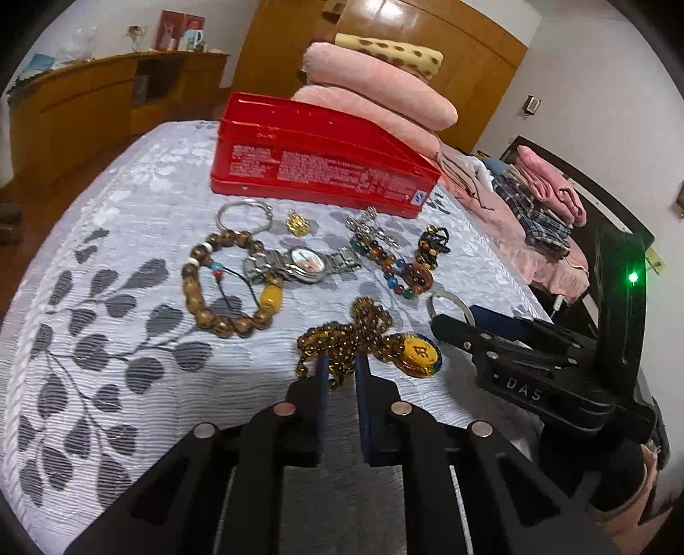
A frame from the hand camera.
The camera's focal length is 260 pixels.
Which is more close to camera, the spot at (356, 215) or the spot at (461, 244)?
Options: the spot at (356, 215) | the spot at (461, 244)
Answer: the spot at (356, 215)
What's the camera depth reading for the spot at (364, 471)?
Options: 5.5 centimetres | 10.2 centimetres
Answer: 10.2 centimetres
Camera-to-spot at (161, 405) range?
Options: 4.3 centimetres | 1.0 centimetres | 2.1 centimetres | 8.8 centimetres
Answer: 8.8 centimetres
